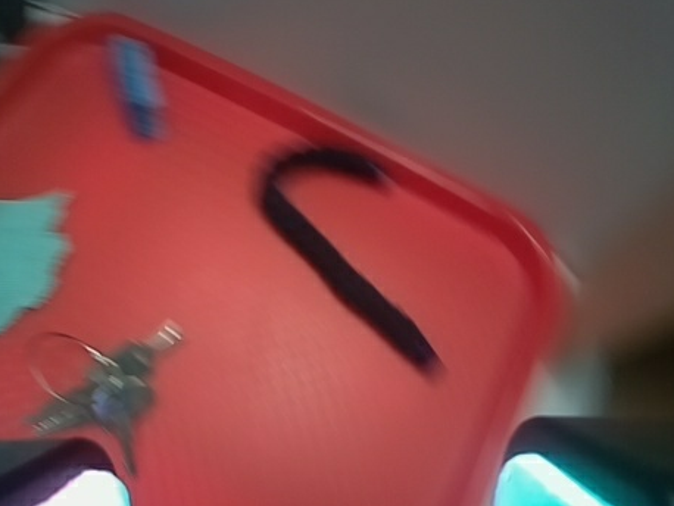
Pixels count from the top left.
how far away is the spot at (557, 162) from the camera in this shot
Answer: 32.0 centimetres
Tell me the distance between the camera and the spot at (96, 216).
Answer: 33.3 centimetres
How far apart are the spot at (481, 480) and the spot at (557, 162) in real space, point to point?
Answer: 20.5 centimetres
